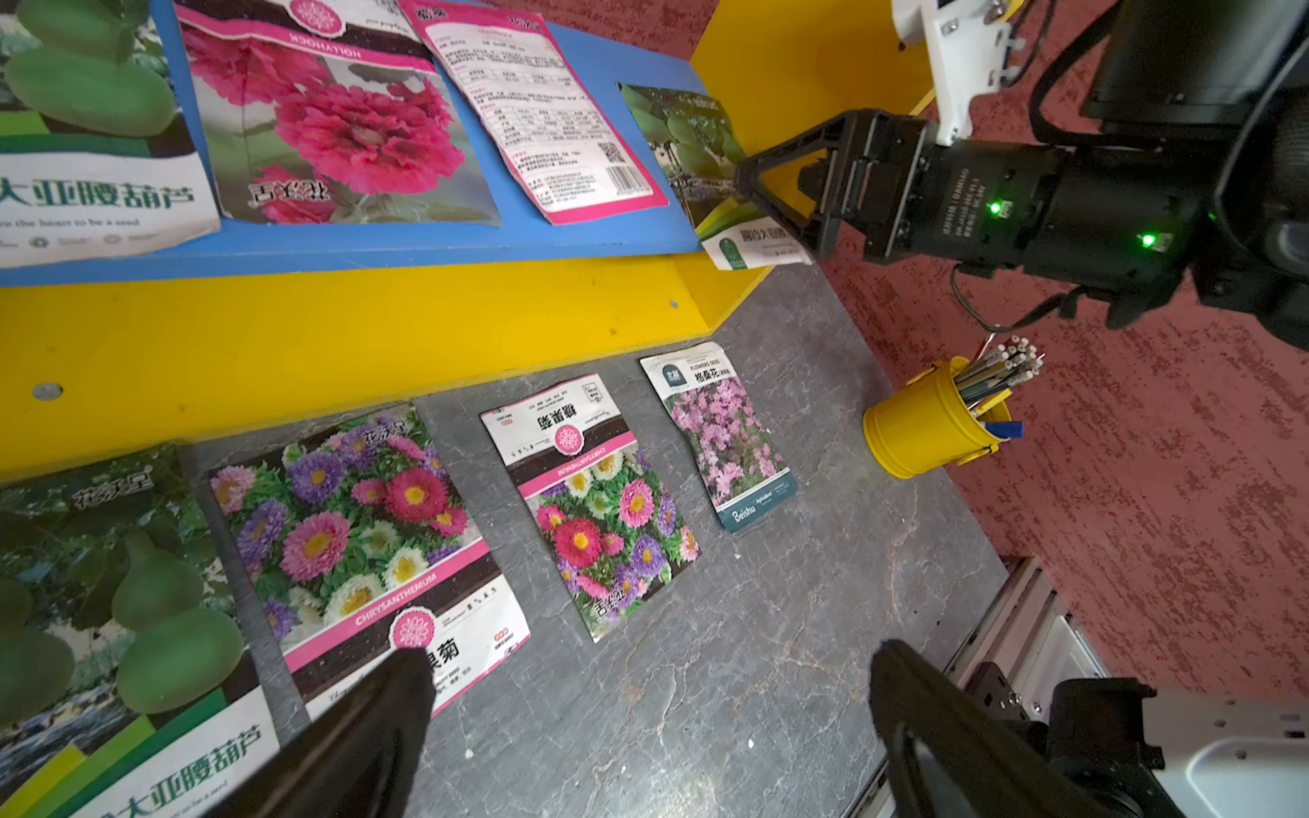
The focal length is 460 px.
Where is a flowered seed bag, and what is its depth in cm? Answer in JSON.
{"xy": [747, 475], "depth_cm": 43.2}
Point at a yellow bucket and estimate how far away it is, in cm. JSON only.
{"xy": [924, 433], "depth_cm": 50.3}
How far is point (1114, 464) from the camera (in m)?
0.53
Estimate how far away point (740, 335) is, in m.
0.53
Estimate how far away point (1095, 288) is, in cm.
22.0
